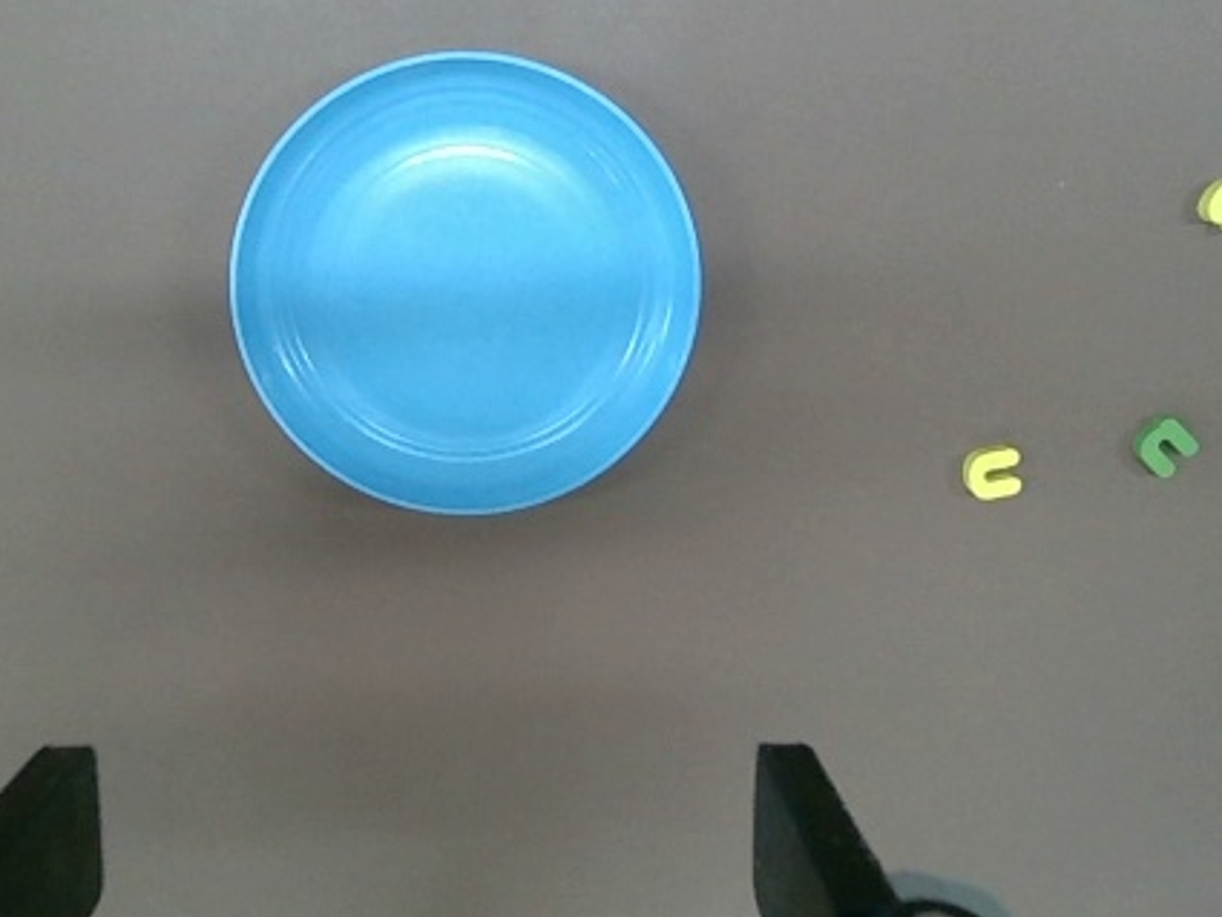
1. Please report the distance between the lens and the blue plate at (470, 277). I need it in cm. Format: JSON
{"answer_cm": 48.1}
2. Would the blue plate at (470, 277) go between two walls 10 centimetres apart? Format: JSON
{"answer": false}
